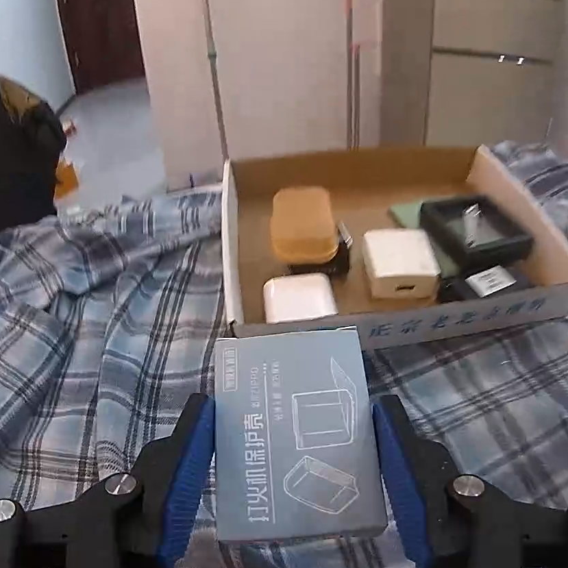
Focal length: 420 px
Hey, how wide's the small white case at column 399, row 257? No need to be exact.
Maybe 5 centimeters.
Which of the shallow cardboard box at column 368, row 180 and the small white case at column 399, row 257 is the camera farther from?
Probably the shallow cardboard box.
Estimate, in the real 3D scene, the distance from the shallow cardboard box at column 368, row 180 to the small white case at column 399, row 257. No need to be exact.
Roughly 12 centimeters.
